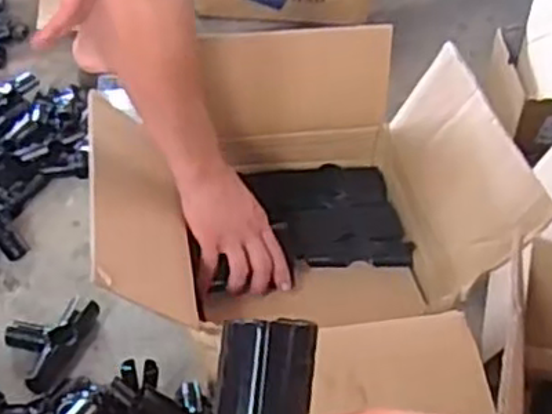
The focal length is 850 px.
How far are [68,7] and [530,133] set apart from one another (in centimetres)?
75.0

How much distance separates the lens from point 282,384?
0.261m

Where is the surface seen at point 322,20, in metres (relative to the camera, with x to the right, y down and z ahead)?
(0.085, -0.346, 1.613)

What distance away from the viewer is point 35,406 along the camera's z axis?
89.0 centimetres

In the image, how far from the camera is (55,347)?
3.210 ft

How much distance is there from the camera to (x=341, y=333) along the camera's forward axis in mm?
859

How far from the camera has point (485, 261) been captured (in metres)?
0.926

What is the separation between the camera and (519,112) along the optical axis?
1361 mm

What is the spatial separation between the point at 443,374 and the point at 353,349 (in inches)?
3.70

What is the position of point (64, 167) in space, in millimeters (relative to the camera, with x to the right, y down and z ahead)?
(-314, -57, 1246)

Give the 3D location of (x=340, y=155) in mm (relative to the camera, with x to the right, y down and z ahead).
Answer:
(87, -70, 1178)

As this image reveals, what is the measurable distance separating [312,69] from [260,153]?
0.423 feet

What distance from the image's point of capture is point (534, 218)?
888mm

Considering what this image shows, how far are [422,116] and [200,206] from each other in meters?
0.309

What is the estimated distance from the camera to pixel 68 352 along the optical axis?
0.982 meters

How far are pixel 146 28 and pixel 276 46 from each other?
0.265m

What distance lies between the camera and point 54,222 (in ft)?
3.874

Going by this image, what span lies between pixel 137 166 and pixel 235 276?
0.569 feet
